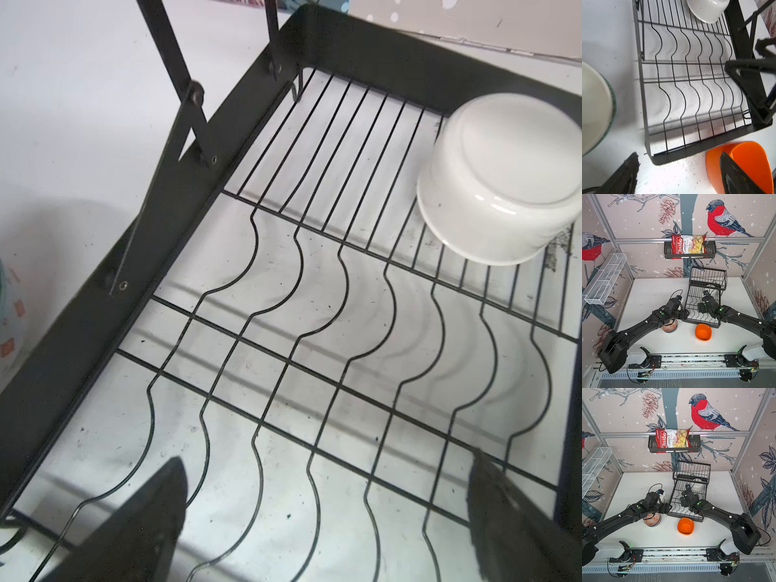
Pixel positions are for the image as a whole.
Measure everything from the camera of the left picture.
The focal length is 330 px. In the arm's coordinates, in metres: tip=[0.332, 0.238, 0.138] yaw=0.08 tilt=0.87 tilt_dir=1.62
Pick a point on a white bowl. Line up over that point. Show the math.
White bowl: at (506, 176)
Going straight down, the gripper lands at: (320, 453)
Gap right in the picture ~ 0.113 m
Gap up in the picture ~ 0.146 m
Picture right, in the arm's axes = (cos(yaw), sin(yaw)) = (cos(0.08), sin(0.08)) = (0.997, 0.080)
Picture up, in the arm's axes = (-sin(yaw), cos(yaw)) = (-0.080, 0.997)
Move = gap right * picture right + gap up * picture up = 0.113 * (0.997, 0.080) + 0.146 * (-0.080, 0.997) = (0.101, 0.155) m
New position = tip + move = (0.332, 0.238) + (0.101, 0.155) = (0.433, 0.393) m
Distance to move = sqrt(0.101**2 + 0.155**2) = 0.185 m
Lined up before the move (within 0.02 m)? 0.185 >= 0.02, so no
